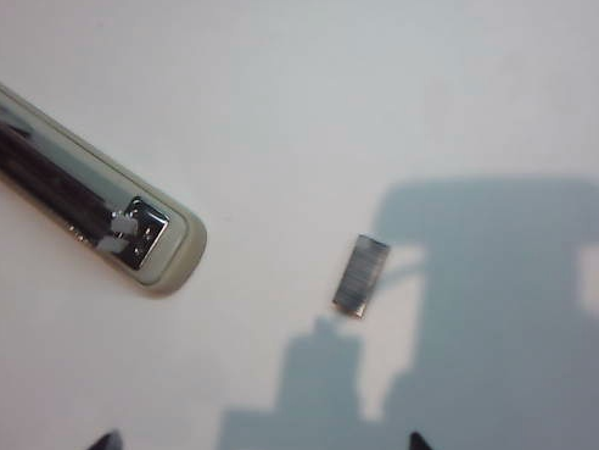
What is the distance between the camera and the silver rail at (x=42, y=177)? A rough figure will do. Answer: 23 cm
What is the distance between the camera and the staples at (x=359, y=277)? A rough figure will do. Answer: 22 cm
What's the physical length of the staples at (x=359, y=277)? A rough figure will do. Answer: 3 cm
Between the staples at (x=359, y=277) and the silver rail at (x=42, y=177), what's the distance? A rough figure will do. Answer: 14 cm
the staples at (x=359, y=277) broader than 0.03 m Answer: no
